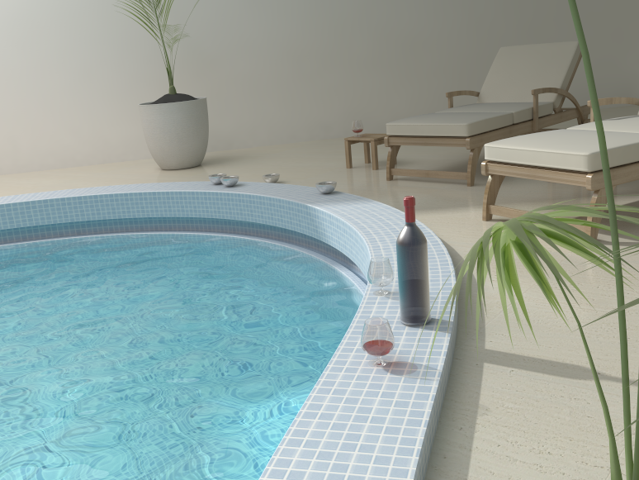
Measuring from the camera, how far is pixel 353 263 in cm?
433

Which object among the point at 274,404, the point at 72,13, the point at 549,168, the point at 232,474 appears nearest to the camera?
the point at 232,474

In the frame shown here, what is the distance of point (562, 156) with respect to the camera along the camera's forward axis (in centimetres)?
356

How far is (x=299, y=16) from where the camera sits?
7933mm

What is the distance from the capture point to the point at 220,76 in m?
7.94

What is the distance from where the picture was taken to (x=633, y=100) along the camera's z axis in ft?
15.1

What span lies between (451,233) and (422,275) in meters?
1.52

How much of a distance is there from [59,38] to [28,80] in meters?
0.56

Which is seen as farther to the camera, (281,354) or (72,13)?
(72,13)

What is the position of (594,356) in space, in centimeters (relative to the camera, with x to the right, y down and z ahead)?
(86, 37, 234)

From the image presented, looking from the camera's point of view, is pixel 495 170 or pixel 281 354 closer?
pixel 281 354

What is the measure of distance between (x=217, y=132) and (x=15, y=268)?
11.6 feet

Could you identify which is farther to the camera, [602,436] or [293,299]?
[293,299]

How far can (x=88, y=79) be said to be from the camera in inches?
304

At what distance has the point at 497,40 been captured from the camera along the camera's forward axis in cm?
836

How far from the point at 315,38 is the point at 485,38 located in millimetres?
1932

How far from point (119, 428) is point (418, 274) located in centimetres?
122

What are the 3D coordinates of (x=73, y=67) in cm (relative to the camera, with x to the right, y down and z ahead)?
(-261, -183, 766)

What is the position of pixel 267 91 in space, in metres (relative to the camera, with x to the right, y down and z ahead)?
(-0.57, -1.64, 8.07)

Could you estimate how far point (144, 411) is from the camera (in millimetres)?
2760

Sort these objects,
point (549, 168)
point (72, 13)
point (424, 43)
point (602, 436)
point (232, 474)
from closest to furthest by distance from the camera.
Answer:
point (602, 436), point (232, 474), point (549, 168), point (72, 13), point (424, 43)

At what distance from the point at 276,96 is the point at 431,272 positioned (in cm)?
541

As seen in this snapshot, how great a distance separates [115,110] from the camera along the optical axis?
784 centimetres
